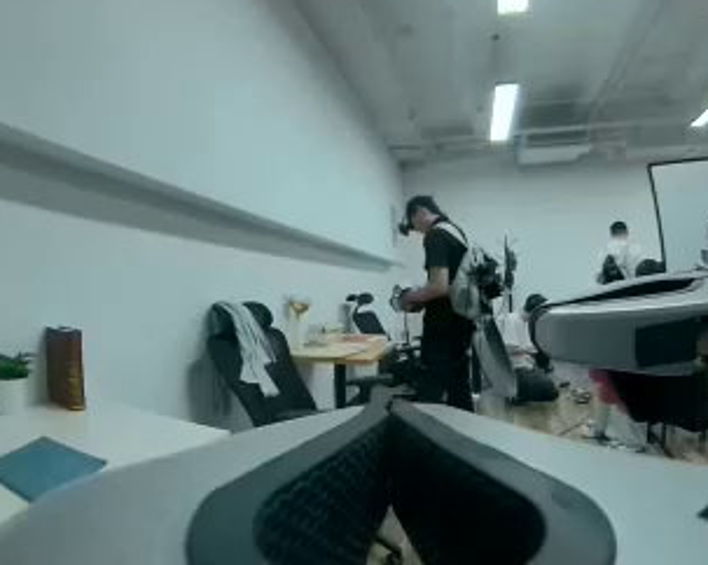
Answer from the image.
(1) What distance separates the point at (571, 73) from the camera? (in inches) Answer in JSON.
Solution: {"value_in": 117.2}
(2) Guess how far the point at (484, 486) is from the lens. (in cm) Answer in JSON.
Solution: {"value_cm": 7.1}
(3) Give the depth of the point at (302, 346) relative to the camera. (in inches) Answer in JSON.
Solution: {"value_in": 87.9}
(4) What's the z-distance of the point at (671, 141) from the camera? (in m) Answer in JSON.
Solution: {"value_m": 3.529}
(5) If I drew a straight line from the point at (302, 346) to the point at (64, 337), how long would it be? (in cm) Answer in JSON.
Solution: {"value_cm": 147.9}
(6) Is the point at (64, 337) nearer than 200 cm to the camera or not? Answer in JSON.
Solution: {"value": true}
